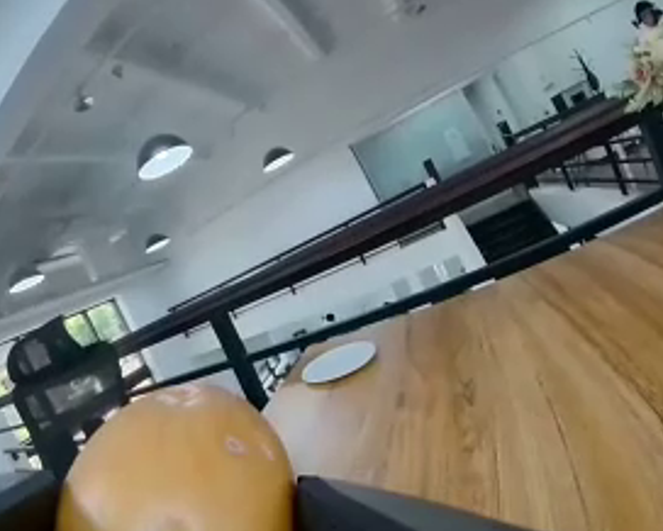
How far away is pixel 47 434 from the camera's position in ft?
3.12

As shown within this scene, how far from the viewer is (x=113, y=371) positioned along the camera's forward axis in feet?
3.21

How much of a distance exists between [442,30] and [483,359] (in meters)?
6.76

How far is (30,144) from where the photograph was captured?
3.25m

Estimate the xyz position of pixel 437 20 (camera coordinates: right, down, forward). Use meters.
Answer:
(1.963, -3.884, 5.800)

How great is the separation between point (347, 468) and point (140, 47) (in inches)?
180.02

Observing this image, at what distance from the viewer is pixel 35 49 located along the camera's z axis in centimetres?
101.1

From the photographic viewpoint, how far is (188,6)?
11.068ft

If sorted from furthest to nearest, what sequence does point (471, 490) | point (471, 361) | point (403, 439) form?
point (471, 361)
point (403, 439)
point (471, 490)

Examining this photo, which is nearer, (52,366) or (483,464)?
(483,464)

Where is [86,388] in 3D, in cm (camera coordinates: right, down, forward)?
(-77.5, 41.3, 96.9)

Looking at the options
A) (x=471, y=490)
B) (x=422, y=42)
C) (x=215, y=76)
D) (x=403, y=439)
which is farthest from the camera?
(x=422, y=42)

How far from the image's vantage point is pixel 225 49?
4.53m

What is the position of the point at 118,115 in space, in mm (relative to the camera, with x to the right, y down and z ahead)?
(-2615, -2071, 4084)

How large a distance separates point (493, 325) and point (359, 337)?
0.32 m

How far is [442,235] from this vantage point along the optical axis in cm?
632.9

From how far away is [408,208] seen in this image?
0.95m

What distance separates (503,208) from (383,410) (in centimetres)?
660.0

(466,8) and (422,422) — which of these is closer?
(422,422)

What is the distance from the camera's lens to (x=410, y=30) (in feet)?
19.41

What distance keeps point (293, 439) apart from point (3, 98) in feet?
5.70

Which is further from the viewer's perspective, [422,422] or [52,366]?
[52,366]

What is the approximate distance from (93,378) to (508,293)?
1.16 metres
